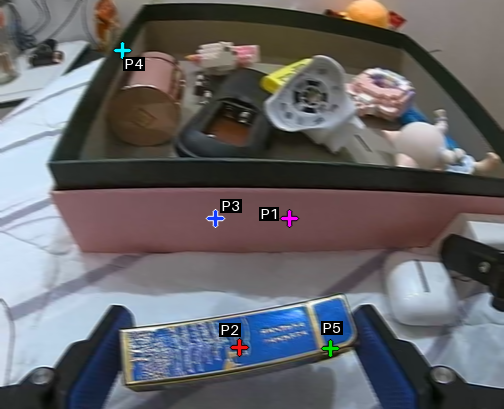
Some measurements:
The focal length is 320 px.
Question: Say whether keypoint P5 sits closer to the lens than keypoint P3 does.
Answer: yes

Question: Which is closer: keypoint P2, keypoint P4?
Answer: Keypoint P2, I think.

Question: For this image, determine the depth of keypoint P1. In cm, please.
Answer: Close to 14.4 cm.

